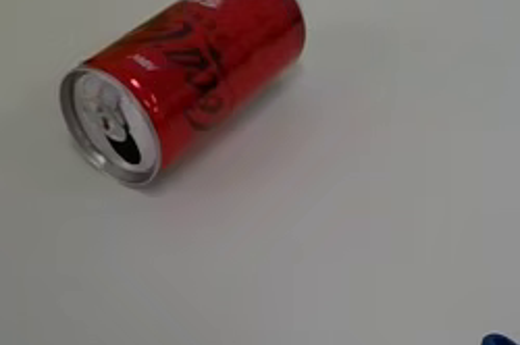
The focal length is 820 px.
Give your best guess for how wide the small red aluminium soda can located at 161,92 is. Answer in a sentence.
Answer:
The small red aluminium soda can located at 161,92 is roughly 4.9 centimetres across.
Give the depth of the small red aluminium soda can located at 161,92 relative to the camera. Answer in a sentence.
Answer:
The small red aluminium soda can located at 161,92 is at a depth of 30.2 centimetres.
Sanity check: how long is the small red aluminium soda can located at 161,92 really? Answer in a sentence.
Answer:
End to end, the small red aluminium soda can located at 161,92 spans about 11.0 centimetres.
